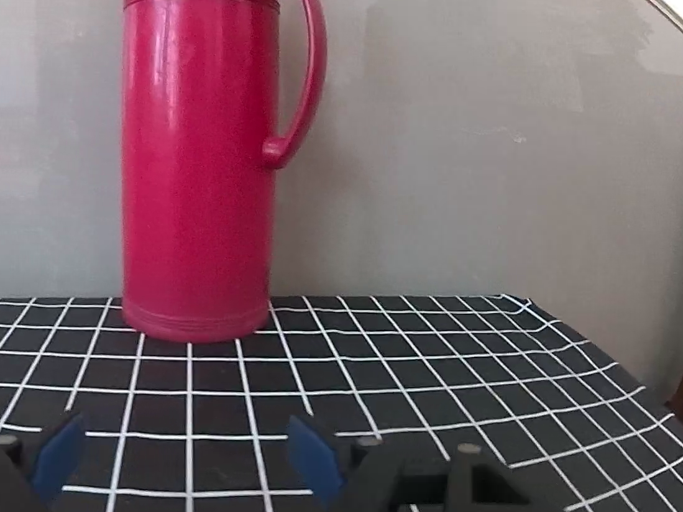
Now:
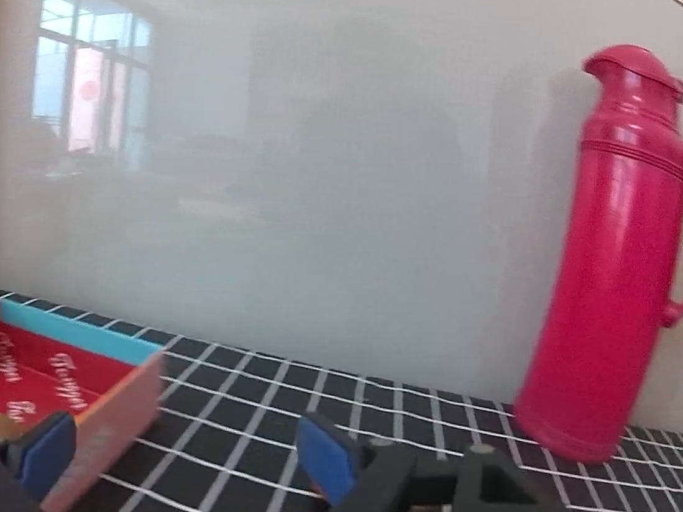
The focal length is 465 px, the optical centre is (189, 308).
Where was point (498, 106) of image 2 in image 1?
[58, 7]
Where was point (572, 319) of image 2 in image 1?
[136, 191]
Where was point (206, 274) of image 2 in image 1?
out of view
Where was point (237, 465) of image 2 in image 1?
out of view
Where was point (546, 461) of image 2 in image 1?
[135, 351]
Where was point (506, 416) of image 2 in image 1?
[112, 311]
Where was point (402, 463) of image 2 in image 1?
on the gripper
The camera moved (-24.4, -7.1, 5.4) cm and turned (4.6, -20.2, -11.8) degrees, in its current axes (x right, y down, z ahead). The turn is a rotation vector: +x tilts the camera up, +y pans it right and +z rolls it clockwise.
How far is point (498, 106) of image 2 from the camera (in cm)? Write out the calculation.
Match in image 1: (58, 7)
Lens distortion: too large to triangulate
Depth by eye: about 36.1 cm
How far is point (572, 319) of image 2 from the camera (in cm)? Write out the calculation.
Match in image 1: (136, 191)
Lens distortion: too large to triangulate
Depth by eye: about 31.5 cm
